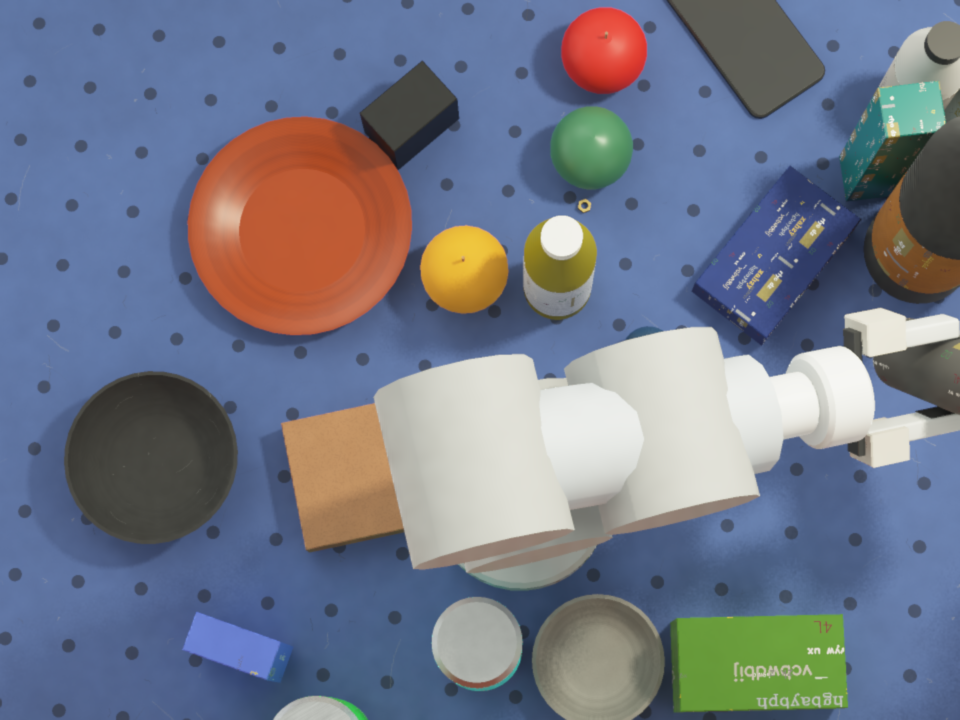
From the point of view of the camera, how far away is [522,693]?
1572 millimetres

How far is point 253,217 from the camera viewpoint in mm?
1641

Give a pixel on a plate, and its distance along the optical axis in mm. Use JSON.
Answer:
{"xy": [299, 225], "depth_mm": 1639}

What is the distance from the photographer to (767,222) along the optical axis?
1602 millimetres

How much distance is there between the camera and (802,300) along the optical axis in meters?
1.625

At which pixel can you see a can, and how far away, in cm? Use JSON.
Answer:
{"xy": [477, 643], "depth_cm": 145.9}

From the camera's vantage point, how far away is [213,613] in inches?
62.52

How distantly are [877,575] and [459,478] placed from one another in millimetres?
481

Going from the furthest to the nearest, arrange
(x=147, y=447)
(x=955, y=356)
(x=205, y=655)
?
(x=147, y=447) > (x=205, y=655) > (x=955, y=356)

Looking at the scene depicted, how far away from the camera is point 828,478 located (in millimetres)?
1598

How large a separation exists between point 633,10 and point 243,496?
0.514 metres

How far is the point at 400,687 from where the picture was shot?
62.01 inches

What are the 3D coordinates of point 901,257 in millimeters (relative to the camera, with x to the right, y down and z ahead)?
(320, -78, 1527)

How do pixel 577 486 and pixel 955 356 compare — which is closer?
pixel 577 486

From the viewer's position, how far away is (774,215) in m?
1.603

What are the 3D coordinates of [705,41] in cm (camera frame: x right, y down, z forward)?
(18.6, -26.3, 165.7)

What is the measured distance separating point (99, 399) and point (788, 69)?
620 mm

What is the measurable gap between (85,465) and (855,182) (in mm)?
650
